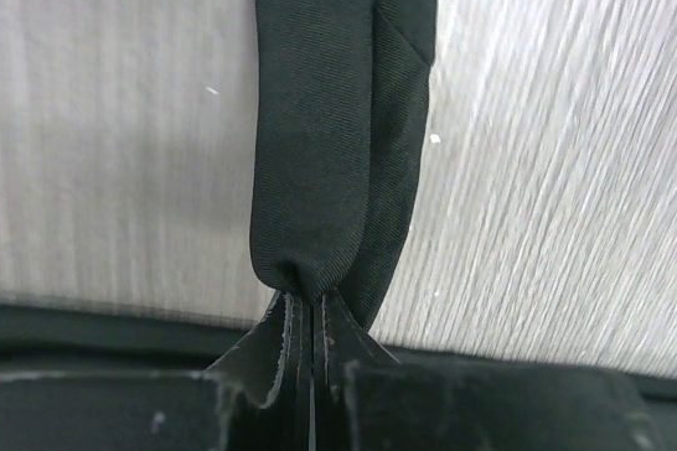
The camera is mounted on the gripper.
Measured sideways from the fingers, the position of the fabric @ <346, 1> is one centimetre to the right.
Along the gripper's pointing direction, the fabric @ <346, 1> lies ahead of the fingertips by seven centimetres.
